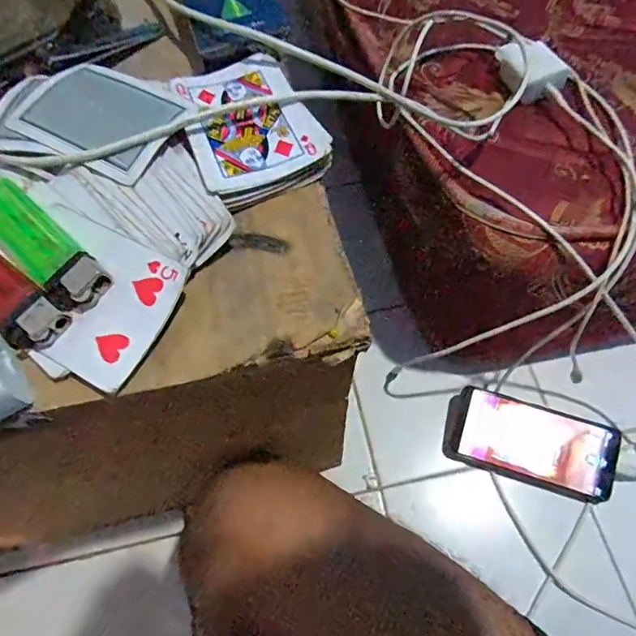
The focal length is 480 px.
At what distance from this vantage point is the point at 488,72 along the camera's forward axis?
18.65 inches

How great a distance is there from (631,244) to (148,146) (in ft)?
1.176

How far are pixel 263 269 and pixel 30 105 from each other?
162 mm

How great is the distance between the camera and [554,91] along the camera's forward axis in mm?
434

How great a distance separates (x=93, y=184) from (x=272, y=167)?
88 millimetres

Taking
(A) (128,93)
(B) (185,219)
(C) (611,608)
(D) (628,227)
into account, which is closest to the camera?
(B) (185,219)

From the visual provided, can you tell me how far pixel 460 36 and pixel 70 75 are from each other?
39.1 cm

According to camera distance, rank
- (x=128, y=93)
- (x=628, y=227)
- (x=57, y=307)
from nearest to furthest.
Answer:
1. (x=57, y=307)
2. (x=128, y=93)
3. (x=628, y=227)

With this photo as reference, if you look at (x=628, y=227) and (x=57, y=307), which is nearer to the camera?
(x=57, y=307)

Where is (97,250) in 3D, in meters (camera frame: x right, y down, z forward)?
(-0.100, -0.031, 0.219)

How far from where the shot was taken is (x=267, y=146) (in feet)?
0.813

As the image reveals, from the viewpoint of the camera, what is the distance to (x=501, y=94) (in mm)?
466

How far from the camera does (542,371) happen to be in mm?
546

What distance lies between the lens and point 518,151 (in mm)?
434

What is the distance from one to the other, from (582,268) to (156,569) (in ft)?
1.598

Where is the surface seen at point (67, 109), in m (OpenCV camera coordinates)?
(-0.133, -0.110, 0.254)

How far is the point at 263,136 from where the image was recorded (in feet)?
0.822

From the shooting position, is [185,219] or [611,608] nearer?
[185,219]

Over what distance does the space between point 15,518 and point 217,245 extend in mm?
410

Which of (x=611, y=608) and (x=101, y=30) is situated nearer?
(x=101, y=30)

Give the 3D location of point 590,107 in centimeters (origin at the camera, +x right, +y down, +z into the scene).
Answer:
(24.7, -19.1, 43.5)

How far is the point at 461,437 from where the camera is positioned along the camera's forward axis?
501 mm

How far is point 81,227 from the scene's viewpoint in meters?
0.225
